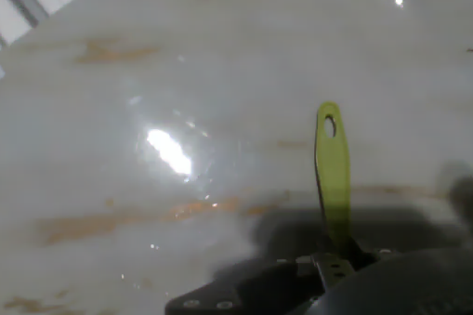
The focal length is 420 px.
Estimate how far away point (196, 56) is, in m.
0.230
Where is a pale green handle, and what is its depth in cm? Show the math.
Pixel: (333, 174)
Edge pixels: (317, 174), (349, 172)
Size in the image = sqrt((349 - 317)**2 + (174 - 172)**2) = 32 px
Physical size ~ 1.7 cm
Depth = focal length * physical size / size in the image = 420 * 1.7 / 32 = 22.3 cm
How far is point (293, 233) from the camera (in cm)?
22.6
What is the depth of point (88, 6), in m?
0.228
